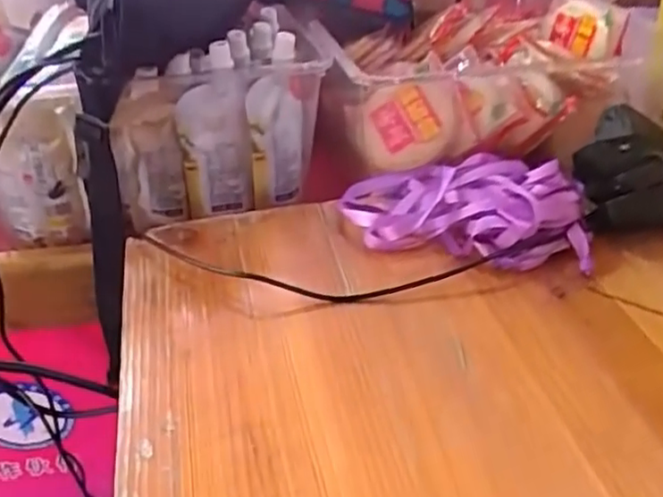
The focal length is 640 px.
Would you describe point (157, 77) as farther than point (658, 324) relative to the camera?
Yes

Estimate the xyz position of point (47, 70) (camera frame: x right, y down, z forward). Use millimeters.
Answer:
(-200, -126, 451)

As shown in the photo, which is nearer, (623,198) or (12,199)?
(623,198)

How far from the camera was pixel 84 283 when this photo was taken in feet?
1.673

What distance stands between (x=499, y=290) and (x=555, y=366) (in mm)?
68

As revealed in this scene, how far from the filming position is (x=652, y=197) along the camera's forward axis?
46.6cm

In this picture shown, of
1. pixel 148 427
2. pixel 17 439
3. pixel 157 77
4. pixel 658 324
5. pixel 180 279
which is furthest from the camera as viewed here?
pixel 17 439

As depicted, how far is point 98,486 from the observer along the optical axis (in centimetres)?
63.2

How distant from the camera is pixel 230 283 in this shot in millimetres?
413

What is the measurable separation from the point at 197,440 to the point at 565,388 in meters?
0.201

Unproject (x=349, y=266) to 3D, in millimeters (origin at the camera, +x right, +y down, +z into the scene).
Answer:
(13, 13, 471)

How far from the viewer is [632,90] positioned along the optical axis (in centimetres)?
58.5

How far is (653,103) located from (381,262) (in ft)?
1.070

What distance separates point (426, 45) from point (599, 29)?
167 mm

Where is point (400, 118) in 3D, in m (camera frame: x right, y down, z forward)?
(0.059, -0.110, 0.541)

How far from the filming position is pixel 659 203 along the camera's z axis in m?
0.468

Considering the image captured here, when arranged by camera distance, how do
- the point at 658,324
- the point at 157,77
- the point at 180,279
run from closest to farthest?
the point at 658,324, the point at 180,279, the point at 157,77

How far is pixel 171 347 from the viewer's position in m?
0.378

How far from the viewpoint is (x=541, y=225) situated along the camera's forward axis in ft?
1.454

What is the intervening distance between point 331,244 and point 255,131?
122 millimetres

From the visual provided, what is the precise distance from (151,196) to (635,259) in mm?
372

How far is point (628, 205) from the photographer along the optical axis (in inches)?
18.17

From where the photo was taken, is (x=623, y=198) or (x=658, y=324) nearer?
(x=658, y=324)
